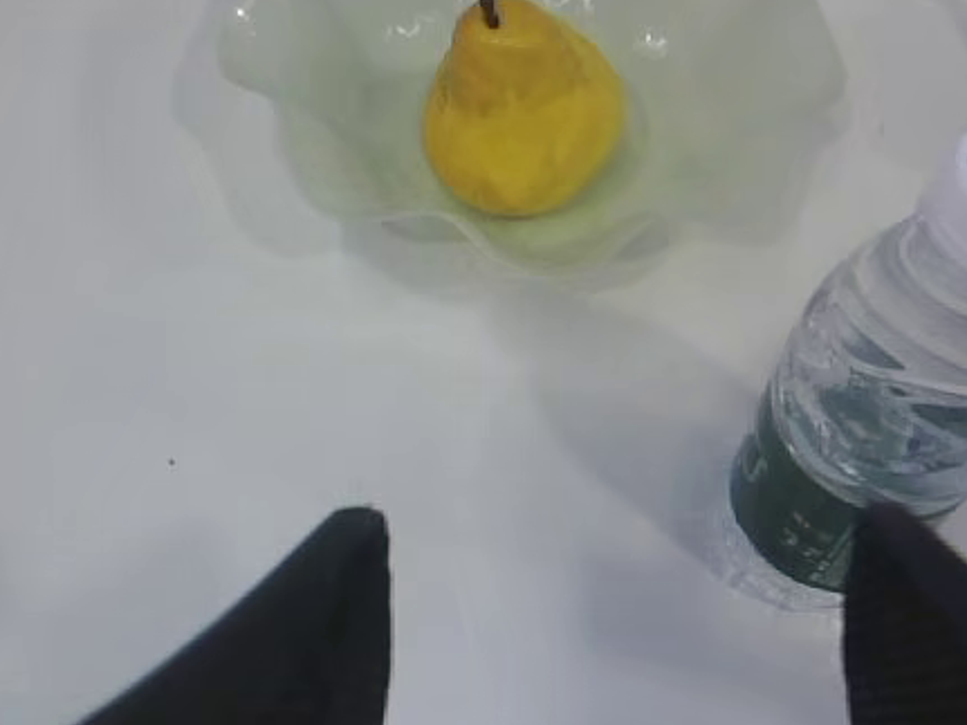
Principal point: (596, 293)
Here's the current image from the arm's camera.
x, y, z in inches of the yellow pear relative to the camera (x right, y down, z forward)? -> (-1.0, -2.3, 14.4)
